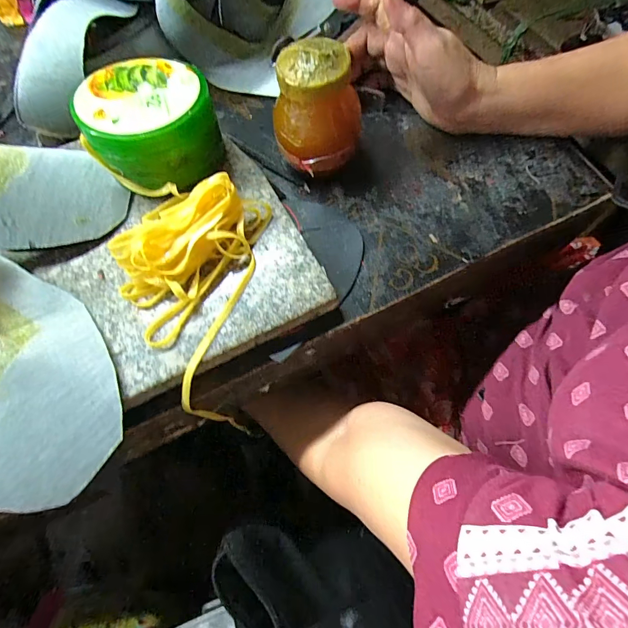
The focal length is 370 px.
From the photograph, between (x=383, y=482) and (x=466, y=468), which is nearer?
(x=466, y=468)

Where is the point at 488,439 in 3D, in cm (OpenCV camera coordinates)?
(15.6, 11.1, 33.0)

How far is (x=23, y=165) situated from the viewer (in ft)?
0.929

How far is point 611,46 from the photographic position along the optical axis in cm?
28.6

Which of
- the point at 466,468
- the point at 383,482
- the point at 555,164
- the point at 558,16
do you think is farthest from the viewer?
the point at 558,16

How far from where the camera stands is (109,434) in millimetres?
238

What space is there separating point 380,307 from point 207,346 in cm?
13.1

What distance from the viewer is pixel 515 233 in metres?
0.298

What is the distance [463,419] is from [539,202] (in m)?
0.213

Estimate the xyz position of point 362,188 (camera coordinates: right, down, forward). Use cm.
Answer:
(4.4, -11.4, 32.9)

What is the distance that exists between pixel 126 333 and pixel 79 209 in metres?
0.115

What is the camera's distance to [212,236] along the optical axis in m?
0.266

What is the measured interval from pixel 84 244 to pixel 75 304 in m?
0.055

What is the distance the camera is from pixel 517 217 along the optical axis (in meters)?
0.303

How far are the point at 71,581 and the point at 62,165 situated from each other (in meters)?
0.580

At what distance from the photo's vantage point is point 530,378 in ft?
1.026

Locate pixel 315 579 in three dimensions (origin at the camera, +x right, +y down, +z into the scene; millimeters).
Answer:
(1, 199, 277)

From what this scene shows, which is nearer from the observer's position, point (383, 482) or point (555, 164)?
point (383, 482)

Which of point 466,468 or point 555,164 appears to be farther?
point 555,164

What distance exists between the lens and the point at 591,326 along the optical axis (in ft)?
0.885

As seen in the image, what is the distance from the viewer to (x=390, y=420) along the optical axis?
10.95 inches

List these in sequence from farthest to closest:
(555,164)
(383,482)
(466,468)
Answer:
1. (555,164)
2. (383,482)
3. (466,468)
